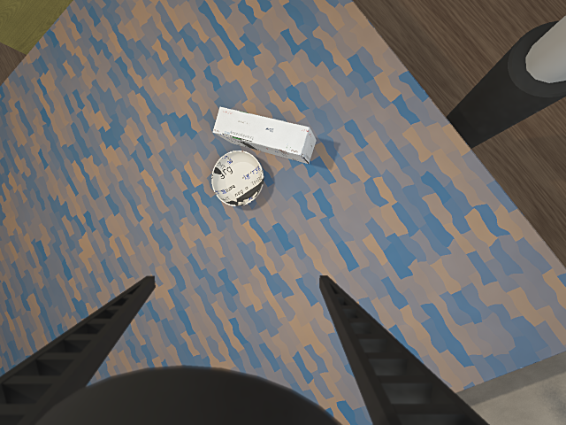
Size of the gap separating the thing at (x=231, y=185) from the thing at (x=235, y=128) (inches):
0.4 in
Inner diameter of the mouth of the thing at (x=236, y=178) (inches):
3.4 in
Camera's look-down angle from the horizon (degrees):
76 degrees
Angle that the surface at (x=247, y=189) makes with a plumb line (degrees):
90 degrees
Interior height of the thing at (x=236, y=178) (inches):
0.9 in
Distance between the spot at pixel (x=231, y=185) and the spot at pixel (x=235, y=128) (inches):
4.1 in
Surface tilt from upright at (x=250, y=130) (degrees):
90 degrees
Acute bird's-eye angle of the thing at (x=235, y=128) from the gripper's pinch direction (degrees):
18 degrees
